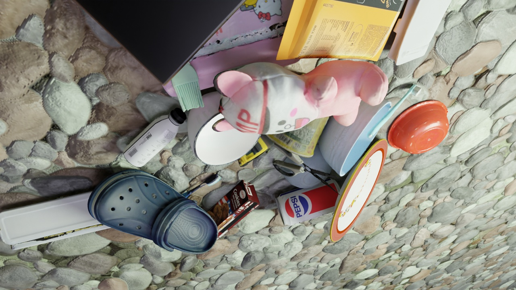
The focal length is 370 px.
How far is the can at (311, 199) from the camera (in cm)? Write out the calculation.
Opposite edges: (278, 208), (339, 189)
Actual size ≈ 13.8 cm
Size in the image = √((339 - 278)² + (208 - 189)²) = 64 px
Depth = focal length · actual size / size in the image = 370 · 13.8 / 64 = 79.8 cm
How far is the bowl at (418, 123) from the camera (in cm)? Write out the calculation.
Opposite edges: (388, 128), (449, 128)
Actual size ≈ 12.1 cm
Size in the image = 449 - 388 = 61 px
Depth = focal length · actual size / size in the image = 370 · 12.1 / 61 = 73.4 cm
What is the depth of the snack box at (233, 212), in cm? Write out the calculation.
Opposite edges: (215, 222), (255, 188)
Actual size ≈ 10.5 cm
Size in the image = √((255 - 215)² + (222 - 188)²) = 52 px
Depth = focal length · actual size / size in the image = 370 · 10.5 / 52 = 74.7 cm
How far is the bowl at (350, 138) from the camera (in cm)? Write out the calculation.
Opposite edges: (385, 99), (337, 173)
Actual size ≈ 15.2 cm
Size in the image = √((385 - 337)² + (173 - 99)²) = 88 px
Depth = focal length · actual size / size in the image = 370 · 15.2 / 88 = 63.9 cm
